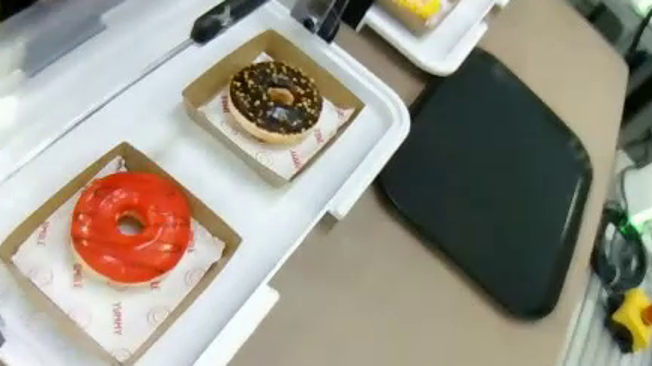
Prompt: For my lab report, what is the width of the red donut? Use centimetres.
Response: 9.2

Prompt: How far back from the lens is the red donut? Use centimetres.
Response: 41.4

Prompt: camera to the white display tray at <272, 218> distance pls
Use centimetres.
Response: 48.0

